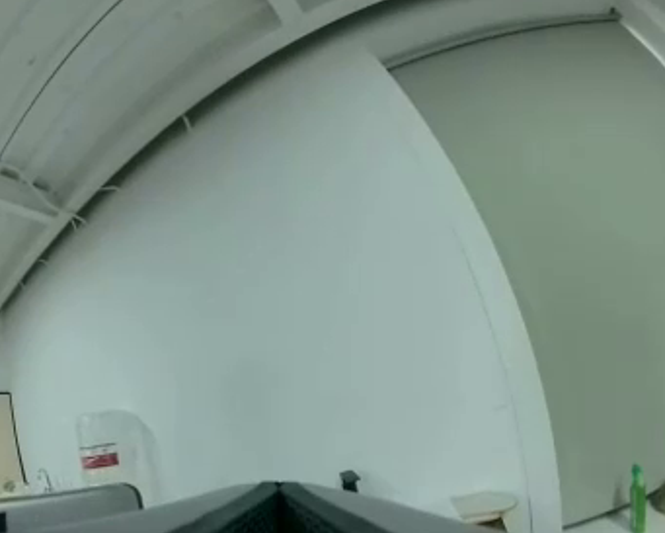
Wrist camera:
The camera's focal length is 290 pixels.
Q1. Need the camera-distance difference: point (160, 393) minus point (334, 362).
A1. ~164 mm

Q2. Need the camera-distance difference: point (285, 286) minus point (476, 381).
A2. ~261 mm

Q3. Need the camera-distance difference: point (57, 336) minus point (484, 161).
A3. ~387 mm

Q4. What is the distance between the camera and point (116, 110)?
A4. ~1320 mm

